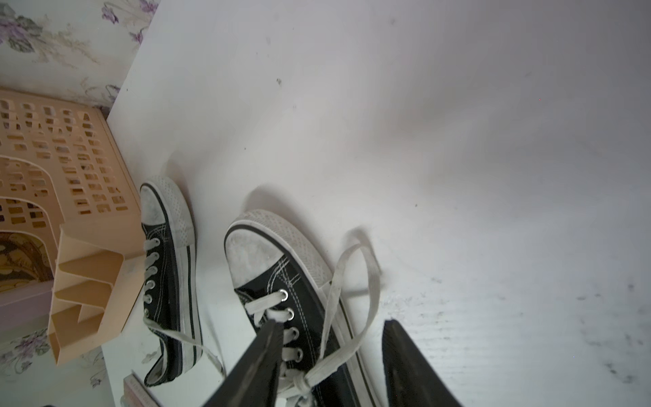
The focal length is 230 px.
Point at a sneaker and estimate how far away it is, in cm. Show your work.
Location: (288, 289)
Edges: (245, 308), (377, 307)
Span in the image = sqrt((377 - 245)^2 + (308 - 307)^2) = 132 px
True span: about 10.8 cm
Depth = focal length * true span / span in the image = 230 * 10.8 / 132 = 18.8 cm
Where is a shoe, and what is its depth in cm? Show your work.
Location: (170, 291)
Edges: (169, 178), (173, 379)
Span in the image = sqrt((173 - 169)^2 + (379 - 178)^2) = 201 px
True span: about 24.8 cm
Depth = focal length * true span / span in the image = 230 * 24.8 / 201 = 28.4 cm
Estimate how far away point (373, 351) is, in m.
0.183
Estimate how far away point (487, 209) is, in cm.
13.7
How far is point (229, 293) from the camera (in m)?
0.277
